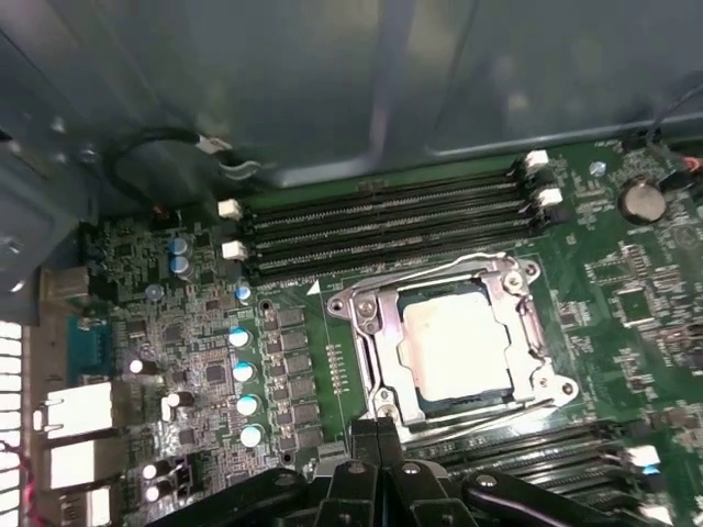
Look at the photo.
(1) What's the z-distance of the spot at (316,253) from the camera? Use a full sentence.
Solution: From the viewpoint of this photo, the spot at (316,253) is 8 inches away.
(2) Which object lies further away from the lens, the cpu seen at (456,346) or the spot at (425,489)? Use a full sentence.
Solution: Looking at the cpu seen at (456,346) and the spot at (425,489), the one further back is the cpu seen at (456,346).
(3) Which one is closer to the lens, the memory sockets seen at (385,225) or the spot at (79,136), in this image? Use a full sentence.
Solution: Between the memory sockets seen at (385,225) and the spot at (79,136), the lens is nearest to the spot at (79,136).
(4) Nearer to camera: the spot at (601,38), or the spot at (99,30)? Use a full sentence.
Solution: Between the spot at (99,30) and the spot at (601,38), the nearer to the camera turns out to be the spot at (99,30).
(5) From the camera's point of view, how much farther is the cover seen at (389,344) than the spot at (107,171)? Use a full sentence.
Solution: Relative to the spot at (107,171), the cover seen at (389,344) is further back by 1 inch.
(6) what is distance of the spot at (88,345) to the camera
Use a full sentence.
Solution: The range from the camera to the spot at (88,345) is 7 inches.
